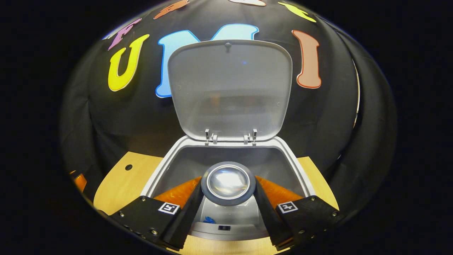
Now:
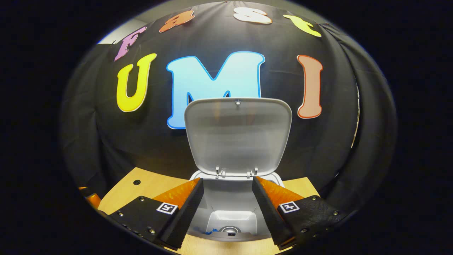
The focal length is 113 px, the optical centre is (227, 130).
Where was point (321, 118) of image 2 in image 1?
[321, 93]
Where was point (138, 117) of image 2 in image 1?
[128, 95]
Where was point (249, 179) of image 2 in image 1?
[246, 145]
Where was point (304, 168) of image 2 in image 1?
[305, 145]
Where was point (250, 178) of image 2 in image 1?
[248, 145]
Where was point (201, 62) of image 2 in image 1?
[193, 33]
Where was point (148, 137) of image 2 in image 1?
[138, 115]
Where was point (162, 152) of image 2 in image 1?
[152, 129]
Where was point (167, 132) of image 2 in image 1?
[156, 104]
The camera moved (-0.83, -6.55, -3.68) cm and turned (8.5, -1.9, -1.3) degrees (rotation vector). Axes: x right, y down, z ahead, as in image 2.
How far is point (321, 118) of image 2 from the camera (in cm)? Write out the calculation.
Match in image 1: (321, 93)
Lens distortion: too large to triangulate
Depth ≈ 37.5 cm
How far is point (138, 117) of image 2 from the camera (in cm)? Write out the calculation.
Match in image 1: (128, 95)
Lens distortion: too large to triangulate
Depth ≈ 39.9 cm
